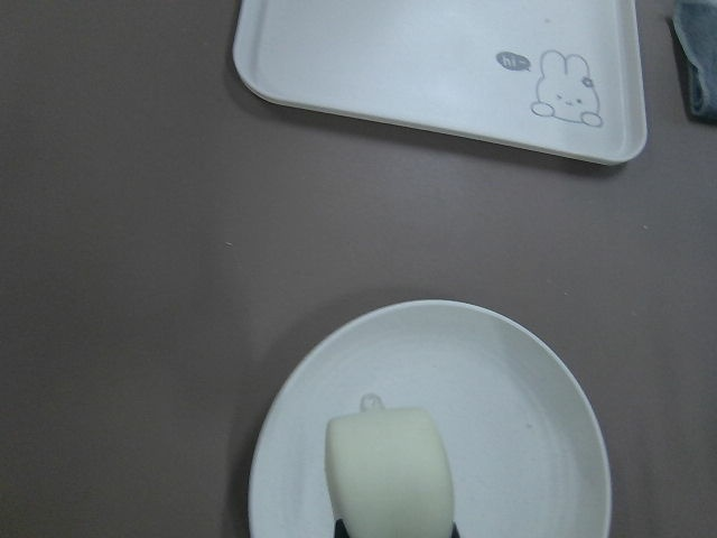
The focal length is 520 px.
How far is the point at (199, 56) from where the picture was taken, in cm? approx. 34.4 cm
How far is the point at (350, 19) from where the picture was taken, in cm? approx. 37.6 cm
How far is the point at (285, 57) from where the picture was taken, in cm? approx. 35.5 cm
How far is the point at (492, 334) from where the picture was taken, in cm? approx. 31.0 cm
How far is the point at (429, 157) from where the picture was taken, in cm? approx. 35.9 cm
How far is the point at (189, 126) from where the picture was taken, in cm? approx. 32.9 cm
